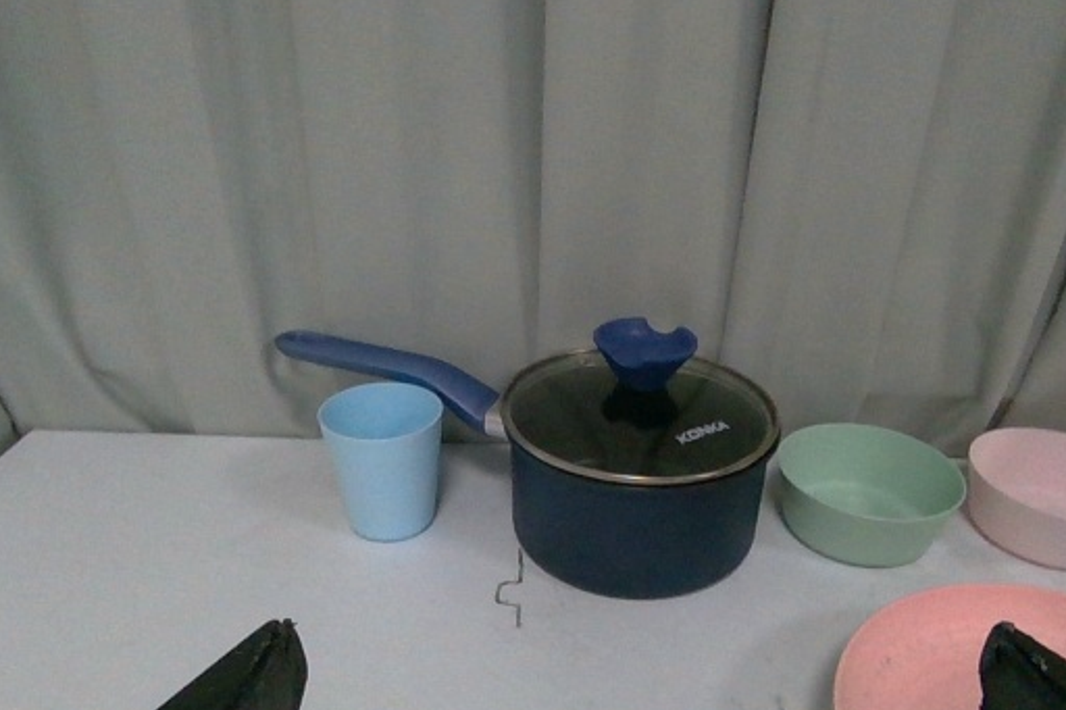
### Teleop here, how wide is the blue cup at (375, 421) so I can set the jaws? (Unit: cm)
6.4

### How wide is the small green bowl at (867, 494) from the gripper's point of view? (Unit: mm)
120

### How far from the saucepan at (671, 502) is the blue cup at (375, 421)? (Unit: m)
0.216

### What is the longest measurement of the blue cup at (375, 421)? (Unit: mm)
104

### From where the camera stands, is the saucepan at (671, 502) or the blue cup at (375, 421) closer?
saucepan

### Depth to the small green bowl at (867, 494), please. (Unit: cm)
59.5

